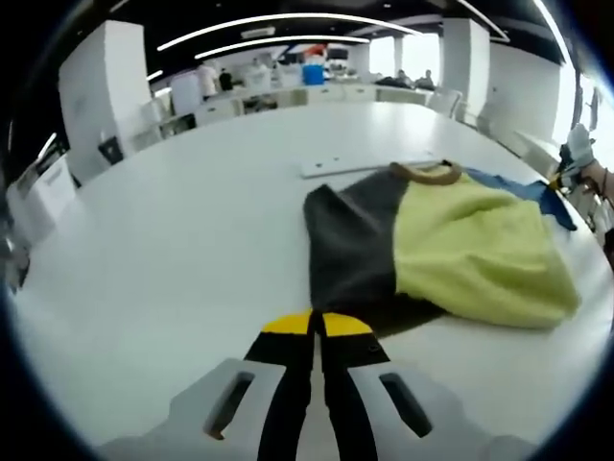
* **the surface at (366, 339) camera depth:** 8 centimeters.
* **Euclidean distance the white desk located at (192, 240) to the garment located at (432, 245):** 25 centimeters.
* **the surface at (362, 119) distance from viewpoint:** 51 centimeters.
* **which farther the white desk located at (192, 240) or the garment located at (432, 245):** The white desk.
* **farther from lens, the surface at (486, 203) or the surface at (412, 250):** The surface at (486, 203).
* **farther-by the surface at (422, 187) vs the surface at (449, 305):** 12 centimeters.
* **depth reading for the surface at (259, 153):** 36 centimeters.
